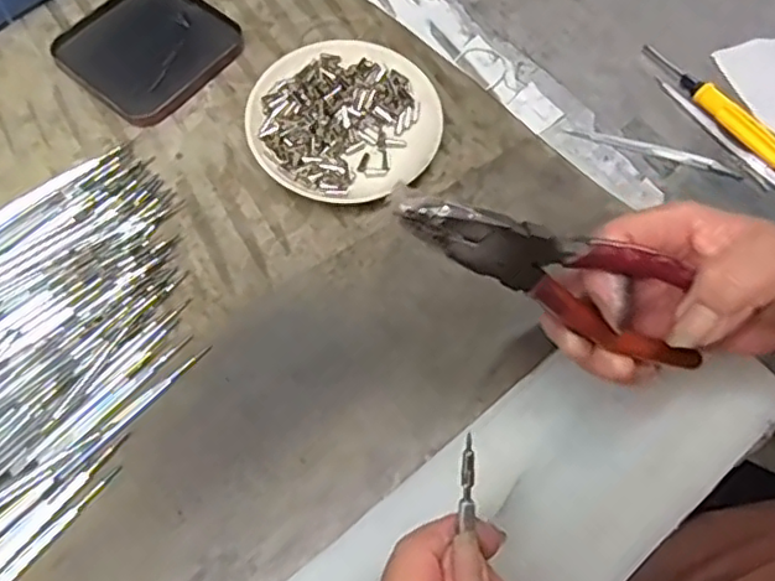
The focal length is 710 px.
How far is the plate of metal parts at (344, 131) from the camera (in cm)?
45.0
